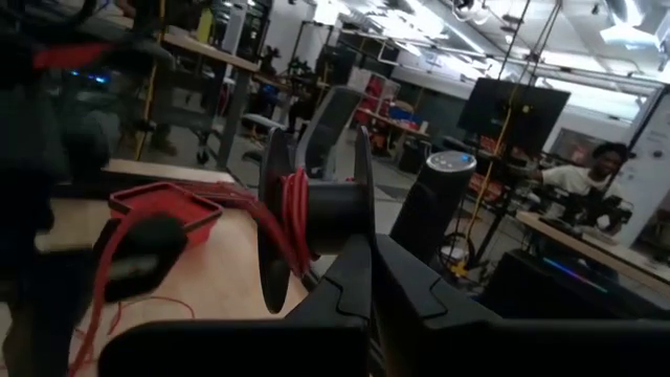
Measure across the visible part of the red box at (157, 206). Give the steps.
Physical size ≈ 12.7 cm
Endpoints: (122, 191), (210, 229)
Size in the image = √((210 − 122)² + (229 − 191)²) = 96 px
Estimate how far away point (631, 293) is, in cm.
186.4
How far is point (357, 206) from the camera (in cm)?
11.5
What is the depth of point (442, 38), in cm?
494.6
